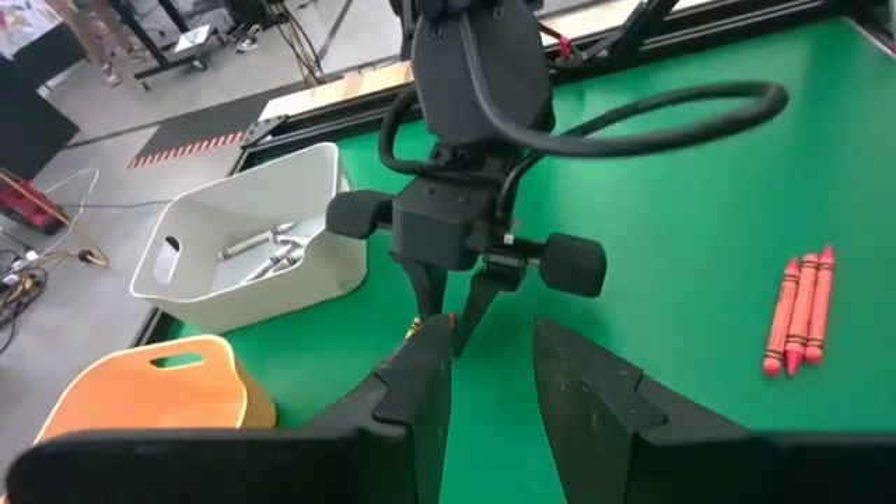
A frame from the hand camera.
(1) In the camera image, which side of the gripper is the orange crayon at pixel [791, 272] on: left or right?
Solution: right
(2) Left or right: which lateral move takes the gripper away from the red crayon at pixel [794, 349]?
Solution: left
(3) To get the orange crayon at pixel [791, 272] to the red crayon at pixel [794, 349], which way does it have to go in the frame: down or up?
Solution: down
